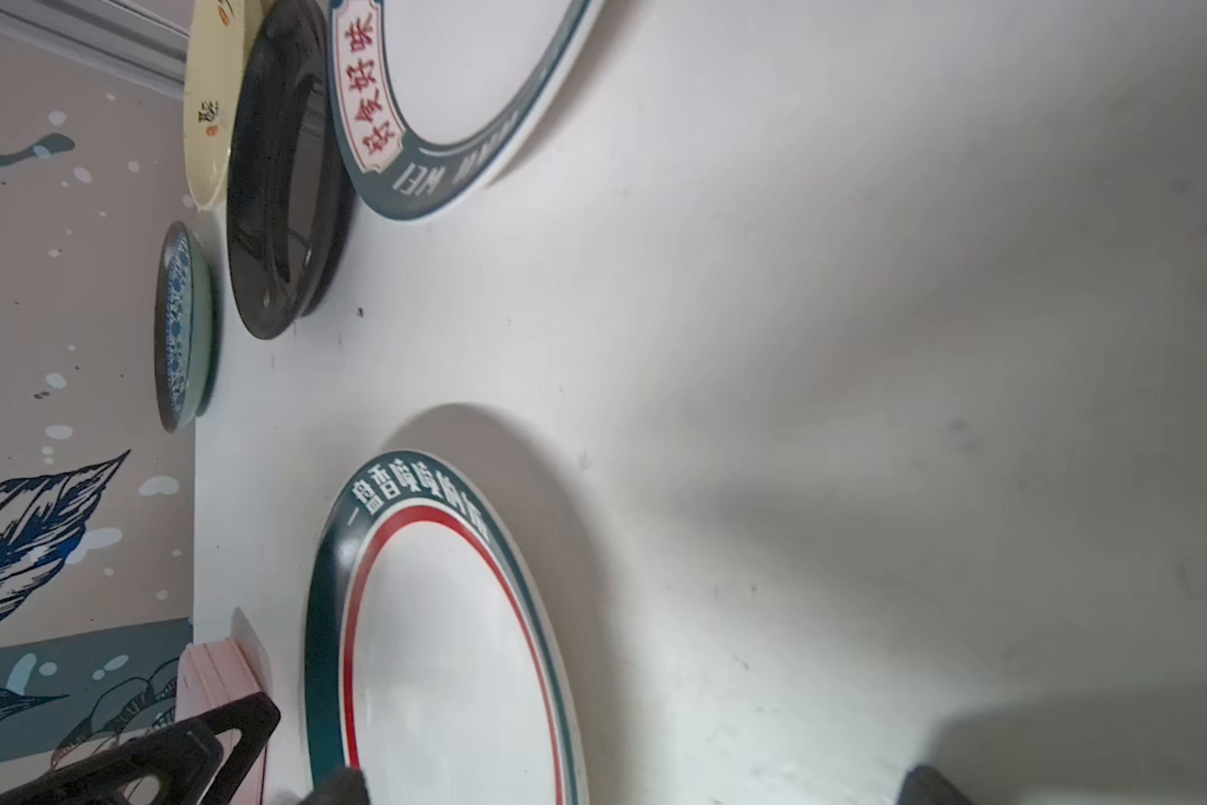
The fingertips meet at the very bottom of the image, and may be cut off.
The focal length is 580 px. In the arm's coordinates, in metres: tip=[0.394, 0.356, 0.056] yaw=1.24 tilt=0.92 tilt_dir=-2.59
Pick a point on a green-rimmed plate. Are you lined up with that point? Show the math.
Green-rimmed plate: at (440, 704)
Going straight down, the gripper lands at: (751, 732)
Gap right in the image ≈ -0.127 m
Gap up in the image ≈ -0.021 m (measured parallel to the ground, though from here the point appears above the landing spot)
Image right, in the arm's axes = (cos(yaw), sin(yaw)) = (cos(1.24), sin(1.24)) = (0.325, 0.946)
Image up, in the arm's axes = (-sin(yaw), cos(yaw)) = (-0.946, 0.325)
Move = gap right × image right + gap up × image up = -0.127 × (0.325, 0.946) + (-0.021) × (-0.946, 0.325) = (-0.021, -0.127) m
Goal = tip + move = (0.394, 0.356) + (-0.021, -0.127) = (0.373, 0.229) m
Distance to move = √((-0.021)² + (-0.127)²) = 0.129 m
Lined up (within 0.02 m)? 0.129 ≥ 0.02, so no
